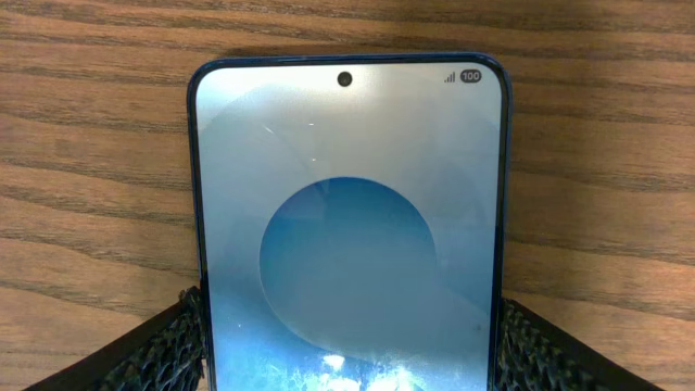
### how to center the jaws on the phone at pixel 348,217? left or right, up or down, how much
I need it in centimetres. Answer in JSON. Count right and down as positive.
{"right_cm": 0.0, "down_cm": -2.9}

### How far in front of the end effector tip, along its axis, is the phone at pixel 348,217? I need it in centimetres. Answer in JSON.
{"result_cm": 0.6}

